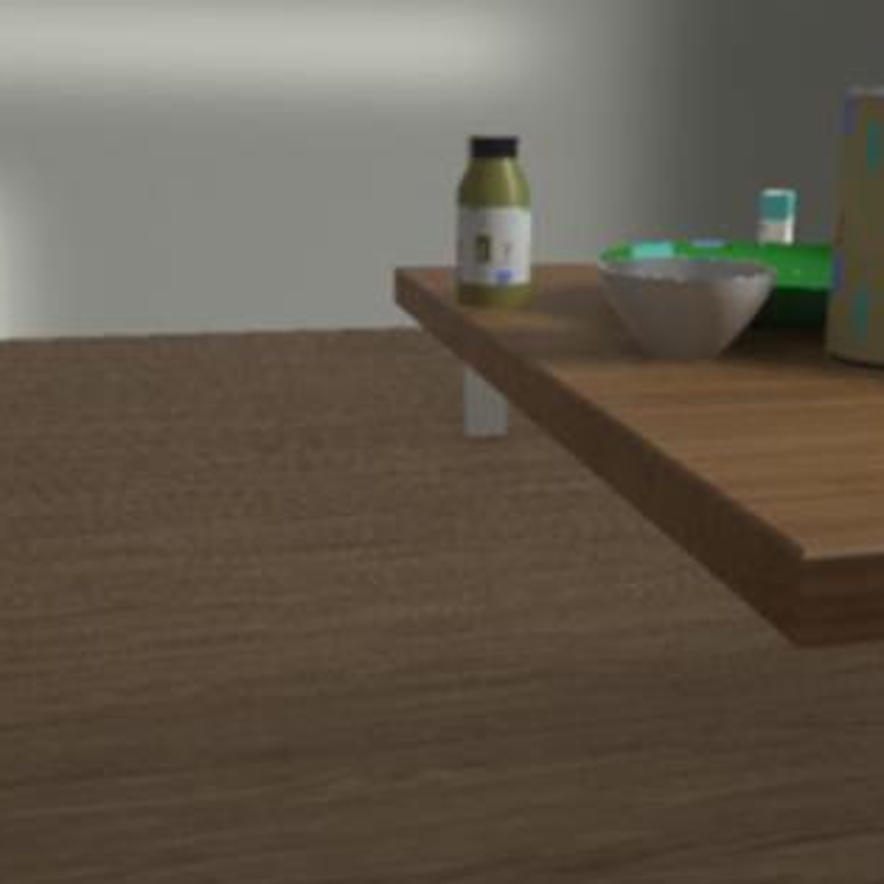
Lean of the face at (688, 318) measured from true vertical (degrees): 32 degrees
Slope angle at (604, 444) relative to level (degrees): 90 degrees
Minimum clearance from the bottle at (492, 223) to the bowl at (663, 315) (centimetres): 11.9 cm
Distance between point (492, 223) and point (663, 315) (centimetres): 19.1 cm
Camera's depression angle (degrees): 16 degrees
